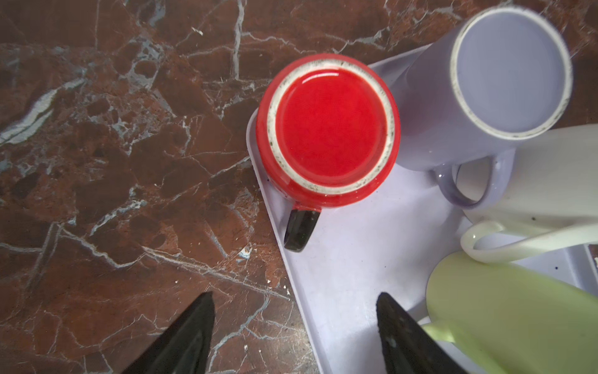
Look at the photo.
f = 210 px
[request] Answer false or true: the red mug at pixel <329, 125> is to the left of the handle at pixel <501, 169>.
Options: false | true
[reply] true
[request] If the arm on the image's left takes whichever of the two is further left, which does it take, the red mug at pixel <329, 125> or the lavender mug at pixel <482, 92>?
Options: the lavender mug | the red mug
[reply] the red mug
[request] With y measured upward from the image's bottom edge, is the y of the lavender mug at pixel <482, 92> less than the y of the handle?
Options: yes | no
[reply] no
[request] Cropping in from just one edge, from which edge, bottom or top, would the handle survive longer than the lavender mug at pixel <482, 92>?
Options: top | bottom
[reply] top
